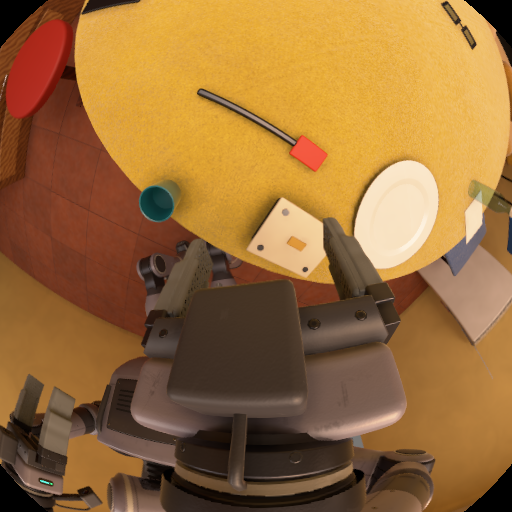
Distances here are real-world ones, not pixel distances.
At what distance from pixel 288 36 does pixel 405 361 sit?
2.699 metres

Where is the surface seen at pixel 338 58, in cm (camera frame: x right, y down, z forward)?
(13.8, -33.0, 19.3)

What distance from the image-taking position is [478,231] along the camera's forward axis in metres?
0.714

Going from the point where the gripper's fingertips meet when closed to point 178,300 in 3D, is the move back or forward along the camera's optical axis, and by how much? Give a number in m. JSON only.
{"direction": "back", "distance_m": 0.054}

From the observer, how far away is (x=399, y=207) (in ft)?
1.165

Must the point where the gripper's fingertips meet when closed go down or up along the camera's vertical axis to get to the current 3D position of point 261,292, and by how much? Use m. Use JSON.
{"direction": "down", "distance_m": 0.021}

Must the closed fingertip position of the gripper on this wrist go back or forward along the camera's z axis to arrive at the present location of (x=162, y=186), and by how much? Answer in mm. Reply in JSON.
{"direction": "forward", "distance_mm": 98}

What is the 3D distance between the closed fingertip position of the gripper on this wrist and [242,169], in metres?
0.198

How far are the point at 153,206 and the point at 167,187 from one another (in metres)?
0.060

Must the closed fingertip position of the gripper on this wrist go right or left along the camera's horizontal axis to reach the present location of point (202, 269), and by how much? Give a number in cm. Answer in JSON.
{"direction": "left", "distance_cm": 4.7}

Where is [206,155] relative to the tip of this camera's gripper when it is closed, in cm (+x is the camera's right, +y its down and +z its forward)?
(-8.6, -15.1, 12.7)

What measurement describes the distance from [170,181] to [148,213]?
64 millimetres

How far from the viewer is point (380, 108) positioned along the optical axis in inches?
9.54

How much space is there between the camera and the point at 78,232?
3.379 ft

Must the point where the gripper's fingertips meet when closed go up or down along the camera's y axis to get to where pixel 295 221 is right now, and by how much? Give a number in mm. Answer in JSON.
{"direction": "up", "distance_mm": 47}

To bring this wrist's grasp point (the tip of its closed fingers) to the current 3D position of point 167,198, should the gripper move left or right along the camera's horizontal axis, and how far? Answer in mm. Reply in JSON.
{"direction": "left", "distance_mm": 159}

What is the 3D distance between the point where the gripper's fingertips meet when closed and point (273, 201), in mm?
203

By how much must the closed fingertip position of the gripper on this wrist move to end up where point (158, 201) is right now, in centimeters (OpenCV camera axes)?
(-17.7, -8.4, 15.2)

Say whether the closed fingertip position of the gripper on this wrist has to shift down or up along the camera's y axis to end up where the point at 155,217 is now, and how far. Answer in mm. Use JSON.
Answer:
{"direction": "up", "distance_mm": 51}

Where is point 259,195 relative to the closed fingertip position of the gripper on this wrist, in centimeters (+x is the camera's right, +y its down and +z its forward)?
(0.0, -9.4, 17.5)
